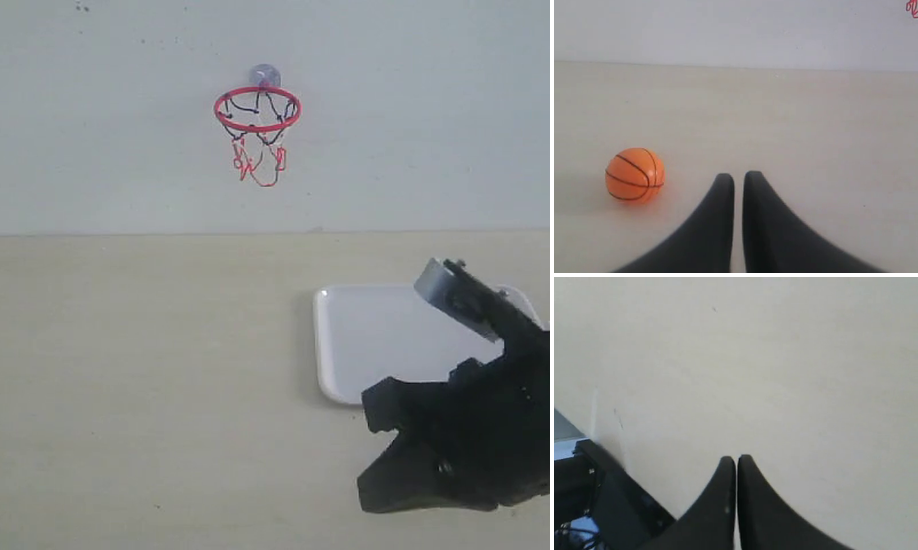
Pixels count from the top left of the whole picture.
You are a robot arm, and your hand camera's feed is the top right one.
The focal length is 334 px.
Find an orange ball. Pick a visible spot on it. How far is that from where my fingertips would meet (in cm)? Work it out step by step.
Where the fingertips would meet: at (743, 211), depth ≈ 12.0 cm
Orange ball: at (636, 174), depth ≈ 35.0 cm
Ahead = object depth - fingertip depth = 35.0 - 12.0 = 23.0 cm
Right of the fingertips ≈ -10.8 cm
Down from the fingertips ≈ 2.2 cm
Distance = √(ahead² + right² + down²) = √(23.0² + (-10.8)² + 2.2²) = 25.5 cm
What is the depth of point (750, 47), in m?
0.670
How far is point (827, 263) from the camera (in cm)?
6.3
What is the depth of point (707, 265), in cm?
6.2
